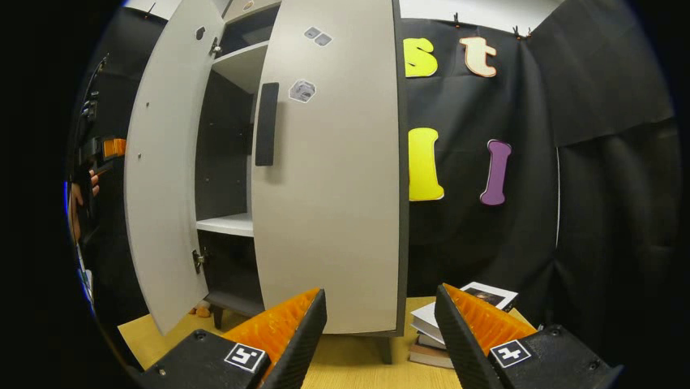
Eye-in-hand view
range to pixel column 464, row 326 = 86 millimeters
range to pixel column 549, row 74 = 646 millimeters
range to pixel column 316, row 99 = 336 millimeters
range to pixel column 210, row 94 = 513 millimeters
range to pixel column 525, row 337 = 59 millimeters
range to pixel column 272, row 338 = 88 millimeters
